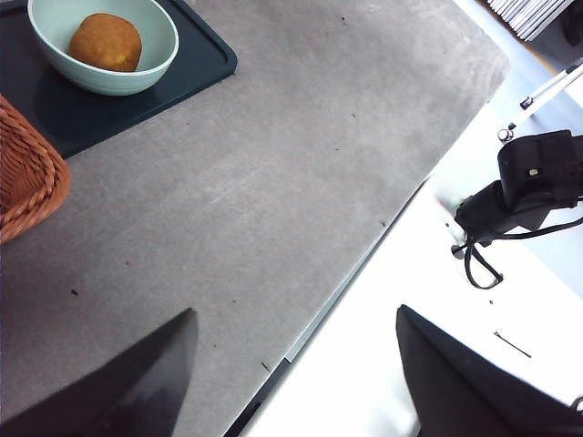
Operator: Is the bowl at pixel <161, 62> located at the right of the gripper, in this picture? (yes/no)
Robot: no
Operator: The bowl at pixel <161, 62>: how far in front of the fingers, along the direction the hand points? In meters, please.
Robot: 0.316 meters
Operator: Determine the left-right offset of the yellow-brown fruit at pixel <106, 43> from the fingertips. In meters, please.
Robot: 0.169 meters left
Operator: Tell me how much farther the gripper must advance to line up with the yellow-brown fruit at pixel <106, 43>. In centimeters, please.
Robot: 28.9 centimeters
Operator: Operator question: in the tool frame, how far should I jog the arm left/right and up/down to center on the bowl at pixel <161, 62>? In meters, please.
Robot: 0.131 meters left and 0.072 meters up
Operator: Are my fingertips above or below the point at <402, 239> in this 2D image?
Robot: below
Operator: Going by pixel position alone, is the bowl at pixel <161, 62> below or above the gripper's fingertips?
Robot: above
